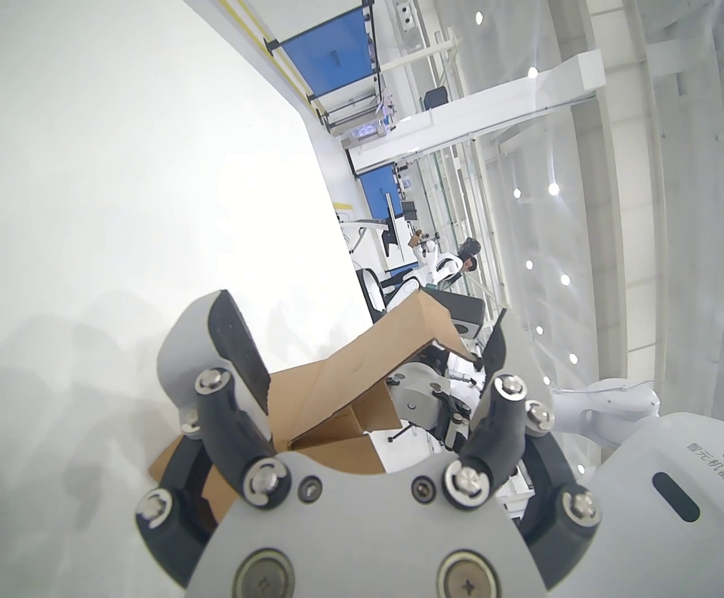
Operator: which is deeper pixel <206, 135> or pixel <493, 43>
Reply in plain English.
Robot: Pixel <493, 43>, by depth.
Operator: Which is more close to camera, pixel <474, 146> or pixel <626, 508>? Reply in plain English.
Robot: Pixel <626, 508> is in front.
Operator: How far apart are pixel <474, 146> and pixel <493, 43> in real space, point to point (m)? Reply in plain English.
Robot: 1.78m
